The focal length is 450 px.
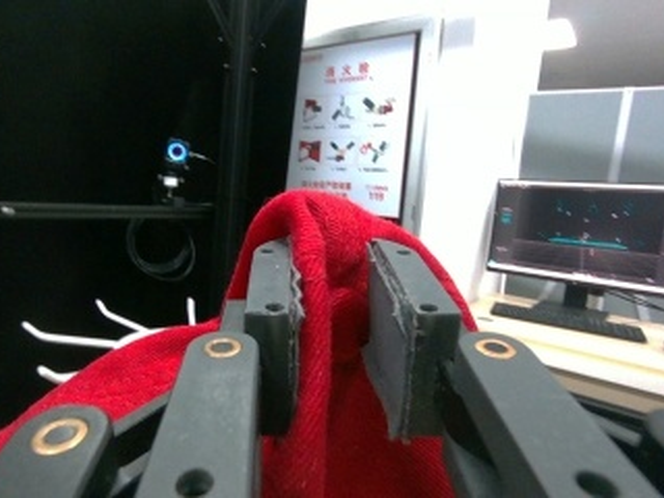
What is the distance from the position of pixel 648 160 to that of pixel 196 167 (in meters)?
1.643

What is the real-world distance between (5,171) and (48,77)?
0.856 feet

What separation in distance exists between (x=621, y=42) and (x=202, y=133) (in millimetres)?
1606

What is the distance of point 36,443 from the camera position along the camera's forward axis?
50 mm

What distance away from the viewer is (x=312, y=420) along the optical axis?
0.271 ft

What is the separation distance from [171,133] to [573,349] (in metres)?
1.315

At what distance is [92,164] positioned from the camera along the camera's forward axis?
3.921 feet

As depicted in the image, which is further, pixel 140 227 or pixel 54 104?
pixel 140 227

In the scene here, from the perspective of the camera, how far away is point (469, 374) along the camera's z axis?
67 mm

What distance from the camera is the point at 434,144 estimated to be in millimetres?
1404

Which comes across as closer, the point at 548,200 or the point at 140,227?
the point at 140,227

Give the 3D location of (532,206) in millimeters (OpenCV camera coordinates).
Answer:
(697, -149, 1644)

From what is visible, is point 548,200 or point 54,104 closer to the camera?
point 54,104

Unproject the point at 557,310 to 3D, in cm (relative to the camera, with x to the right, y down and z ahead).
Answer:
(76.7, 21.0, 161.5)

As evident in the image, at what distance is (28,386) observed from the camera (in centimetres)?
115.8

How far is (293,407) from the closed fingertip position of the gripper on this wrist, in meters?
0.038

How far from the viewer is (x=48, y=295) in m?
1.172

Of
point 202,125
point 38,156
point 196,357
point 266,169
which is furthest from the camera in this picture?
point 266,169

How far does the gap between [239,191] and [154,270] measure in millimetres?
377

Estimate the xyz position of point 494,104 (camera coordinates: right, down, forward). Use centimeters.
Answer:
(57.3, -51.2, 165.0)

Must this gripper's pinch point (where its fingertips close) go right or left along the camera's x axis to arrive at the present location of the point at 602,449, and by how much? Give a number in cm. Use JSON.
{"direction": "right", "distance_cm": 3.2}

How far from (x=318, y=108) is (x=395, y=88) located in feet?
0.951

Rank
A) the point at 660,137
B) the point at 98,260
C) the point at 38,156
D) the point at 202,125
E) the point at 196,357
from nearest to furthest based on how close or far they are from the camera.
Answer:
the point at 196,357, the point at 38,156, the point at 98,260, the point at 202,125, the point at 660,137

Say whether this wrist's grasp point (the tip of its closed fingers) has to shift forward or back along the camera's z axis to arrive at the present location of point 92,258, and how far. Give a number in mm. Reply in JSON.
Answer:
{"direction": "forward", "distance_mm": 1138}

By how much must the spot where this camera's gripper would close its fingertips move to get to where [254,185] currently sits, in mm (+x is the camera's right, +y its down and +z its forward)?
(-271, -226, 1439)

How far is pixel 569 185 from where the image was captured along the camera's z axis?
1.581 m

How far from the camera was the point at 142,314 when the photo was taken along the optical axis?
54.97 inches
